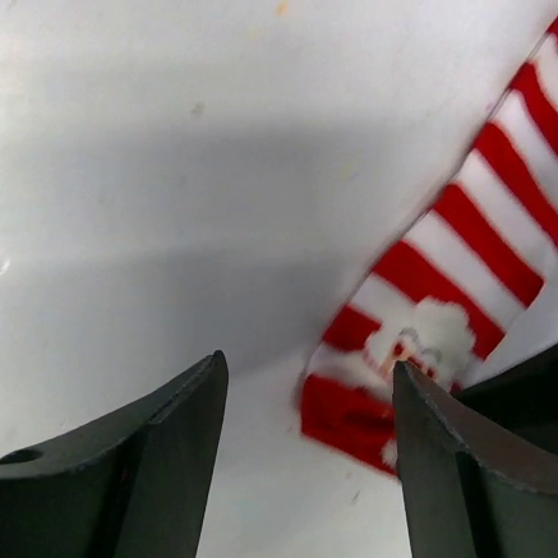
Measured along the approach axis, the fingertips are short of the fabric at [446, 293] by 6.9 centimeters.
